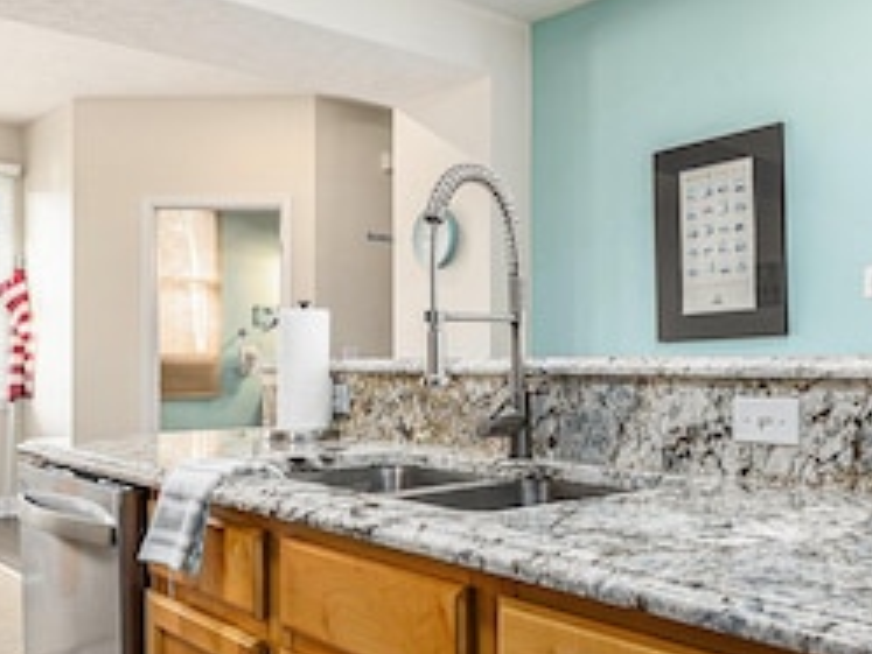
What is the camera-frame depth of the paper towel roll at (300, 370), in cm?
236.7
